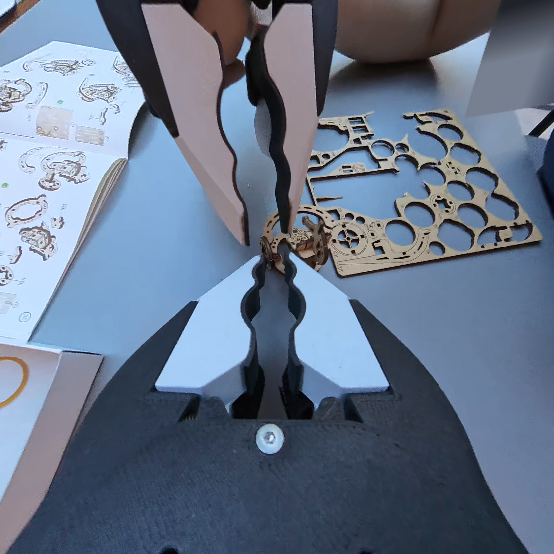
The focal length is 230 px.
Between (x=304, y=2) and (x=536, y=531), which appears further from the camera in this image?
(x=536, y=531)

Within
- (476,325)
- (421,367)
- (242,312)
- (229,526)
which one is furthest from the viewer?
(476,325)

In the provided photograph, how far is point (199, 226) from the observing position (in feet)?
0.594

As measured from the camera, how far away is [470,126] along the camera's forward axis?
25.0 cm

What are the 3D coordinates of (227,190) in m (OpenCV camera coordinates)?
(-0.026, -0.045, 0.120)

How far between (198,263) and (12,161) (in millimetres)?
165

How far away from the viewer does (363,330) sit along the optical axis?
0.266 ft

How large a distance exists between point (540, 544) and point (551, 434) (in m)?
0.057

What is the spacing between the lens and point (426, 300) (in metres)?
0.170

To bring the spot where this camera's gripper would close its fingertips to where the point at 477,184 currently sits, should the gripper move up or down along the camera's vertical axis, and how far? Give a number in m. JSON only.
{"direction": "up", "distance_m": 0.073}

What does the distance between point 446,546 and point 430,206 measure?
8.66 inches

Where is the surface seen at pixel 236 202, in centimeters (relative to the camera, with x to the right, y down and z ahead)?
(-2.1, -4.0, 12.4)

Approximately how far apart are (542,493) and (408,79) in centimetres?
38.3

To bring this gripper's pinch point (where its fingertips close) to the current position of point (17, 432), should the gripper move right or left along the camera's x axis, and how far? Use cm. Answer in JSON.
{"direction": "left", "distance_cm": 13.8}

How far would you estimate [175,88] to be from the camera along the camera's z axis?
96mm

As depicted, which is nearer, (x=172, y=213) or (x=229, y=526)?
(x=229, y=526)

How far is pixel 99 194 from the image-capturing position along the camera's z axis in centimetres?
17.8

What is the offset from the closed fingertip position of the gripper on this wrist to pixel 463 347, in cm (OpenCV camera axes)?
(12.8, 6.3, 0.6)

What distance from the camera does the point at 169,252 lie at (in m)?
0.171

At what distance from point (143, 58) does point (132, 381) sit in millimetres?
116

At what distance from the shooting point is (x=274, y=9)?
104 millimetres

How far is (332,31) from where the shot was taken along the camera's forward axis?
0.351ft

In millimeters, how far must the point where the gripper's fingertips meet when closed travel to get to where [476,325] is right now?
152

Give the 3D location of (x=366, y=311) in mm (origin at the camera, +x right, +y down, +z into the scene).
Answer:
(34, 13, 89)

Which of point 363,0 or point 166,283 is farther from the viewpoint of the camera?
point 363,0

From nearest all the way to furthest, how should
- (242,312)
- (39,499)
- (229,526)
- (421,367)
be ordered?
(229,526)
(421,367)
(242,312)
(39,499)

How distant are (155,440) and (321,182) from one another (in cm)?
20.7
